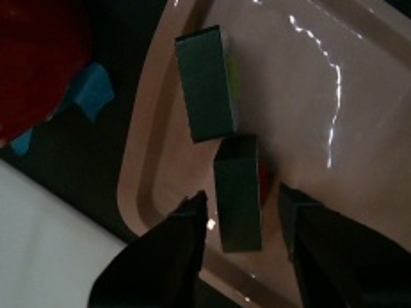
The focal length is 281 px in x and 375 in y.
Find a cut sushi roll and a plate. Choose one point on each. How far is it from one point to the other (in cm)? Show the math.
Cut sushi roll: at (210, 84), depth ~ 12.6 cm
Plate: at (365, 155), depth ~ 15.5 cm
Offset across the image ~ 8.8 cm
Depth offset = 15.5 - 12.6 = 2.9 cm
Total distance = sqrt(offset across the image**2 + depth offset**2) = sqrt(8.8**2 + 2.9**2) = 9.3 cm
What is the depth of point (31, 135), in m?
0.174
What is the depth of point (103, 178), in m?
0.174
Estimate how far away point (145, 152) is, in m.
0.161
